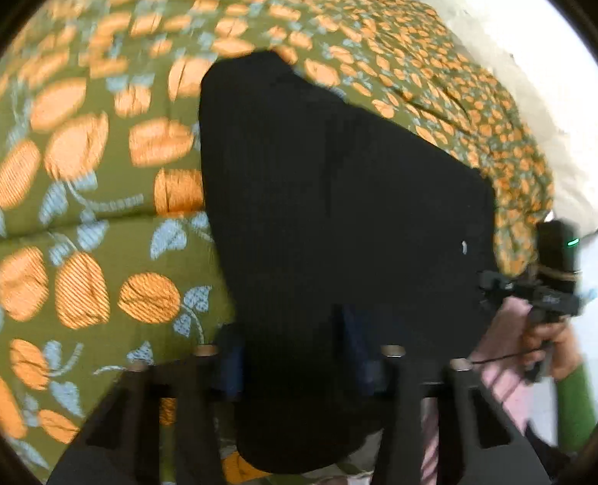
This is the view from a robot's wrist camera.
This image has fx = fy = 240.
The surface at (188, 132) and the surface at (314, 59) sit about 198 mm from each other.
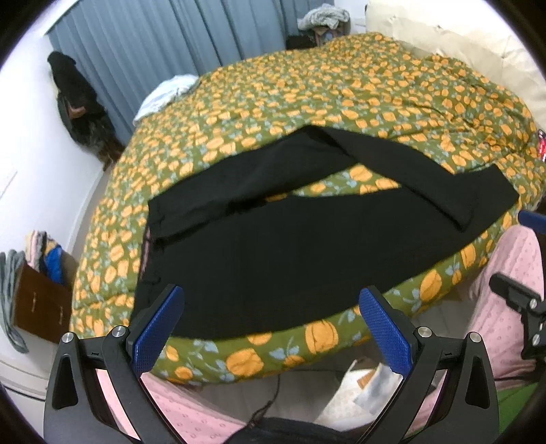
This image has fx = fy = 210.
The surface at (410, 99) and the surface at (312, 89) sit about 405 mm from each other.
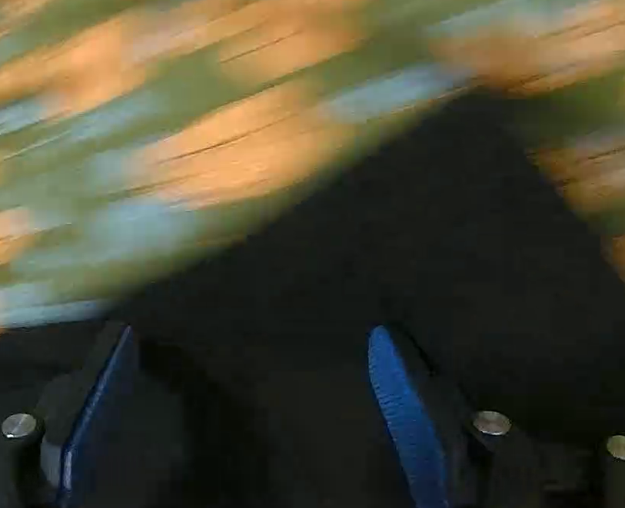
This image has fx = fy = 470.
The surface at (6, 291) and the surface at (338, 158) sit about 128 mm from each other.
